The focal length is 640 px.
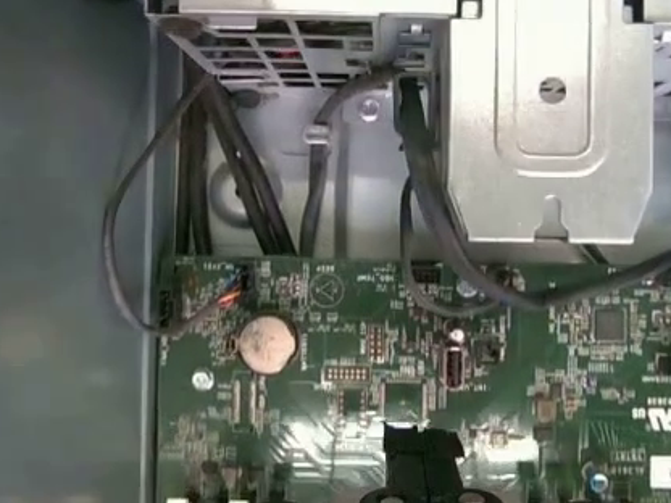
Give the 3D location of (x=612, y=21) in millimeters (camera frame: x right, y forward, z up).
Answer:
(66, 144, 54)

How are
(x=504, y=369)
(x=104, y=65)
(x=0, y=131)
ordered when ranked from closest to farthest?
(x=0, y=131), (x=104, y=65), (x=504, y=369)

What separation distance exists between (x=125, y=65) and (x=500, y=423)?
0.178 meters

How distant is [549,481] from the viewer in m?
0.231

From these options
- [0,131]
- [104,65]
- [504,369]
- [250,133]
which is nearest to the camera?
[0,131]

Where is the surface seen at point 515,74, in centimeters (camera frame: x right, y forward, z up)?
(4.2, 14.6, 4.2)

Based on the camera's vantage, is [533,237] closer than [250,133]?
Yes

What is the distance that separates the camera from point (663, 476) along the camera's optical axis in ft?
0.748

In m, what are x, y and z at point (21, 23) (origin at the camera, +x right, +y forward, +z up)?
(-0.072, 0.149, 0.053)

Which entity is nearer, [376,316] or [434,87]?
[434,87]

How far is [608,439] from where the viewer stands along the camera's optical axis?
22.9 cm

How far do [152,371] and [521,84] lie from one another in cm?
16.5

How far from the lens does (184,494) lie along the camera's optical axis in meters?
0.240

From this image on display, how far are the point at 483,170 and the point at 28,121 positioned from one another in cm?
10.8

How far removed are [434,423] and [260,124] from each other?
130 mm

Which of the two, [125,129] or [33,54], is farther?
[125,129]

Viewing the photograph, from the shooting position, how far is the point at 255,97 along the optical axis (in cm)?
24.7

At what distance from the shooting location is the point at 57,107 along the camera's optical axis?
0.546 feet

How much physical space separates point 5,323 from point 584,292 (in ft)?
0.571

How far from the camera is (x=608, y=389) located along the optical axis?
0.228 meters

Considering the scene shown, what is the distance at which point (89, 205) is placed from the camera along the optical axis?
0.614 ft

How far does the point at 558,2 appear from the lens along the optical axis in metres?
0.144

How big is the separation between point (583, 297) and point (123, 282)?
155 mm
